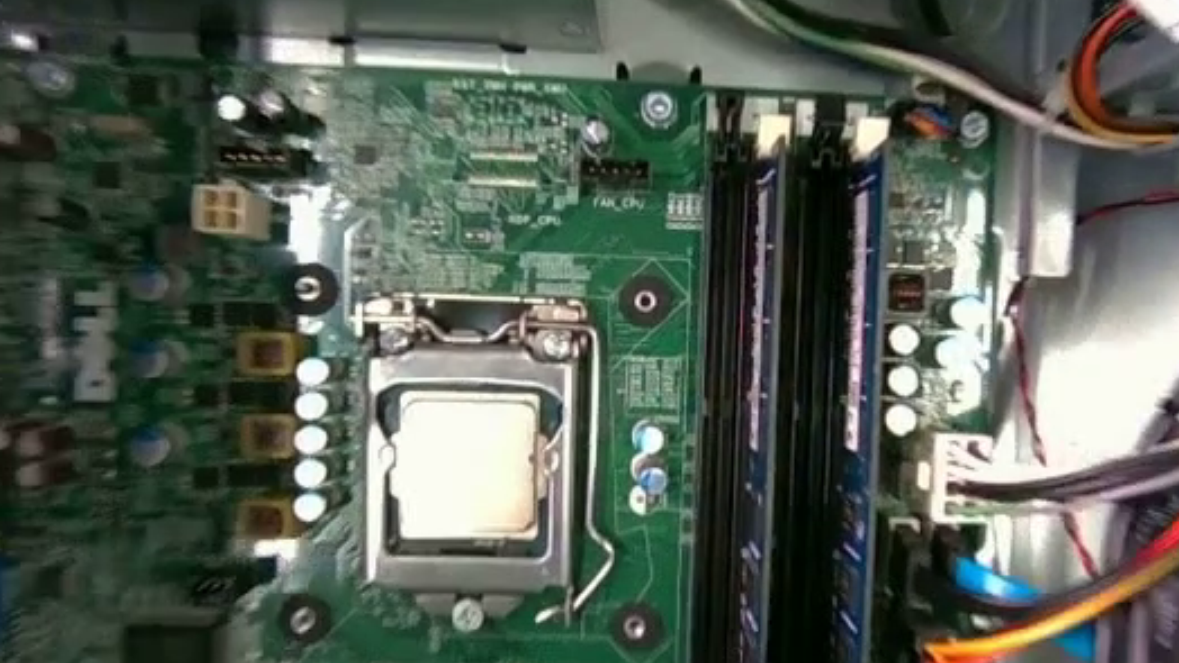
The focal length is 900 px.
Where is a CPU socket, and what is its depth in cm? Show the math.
Position in the image: (475, 378)
Endpoints: (468, 593), (476, 297)
Apparent span = sqrt((476 - 468)**2 + (593 - 297)**2) = 296 px
Physical span ~ 6.6 cm
Distance from the camera = focal length * physical span / apparent span = 900 * 6.6 / 296 = 20.1 cm
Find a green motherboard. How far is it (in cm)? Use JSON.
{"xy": [336, 333], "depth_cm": 19.9}
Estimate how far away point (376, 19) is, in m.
0.191
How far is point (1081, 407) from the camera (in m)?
0.227
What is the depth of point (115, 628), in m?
0.199
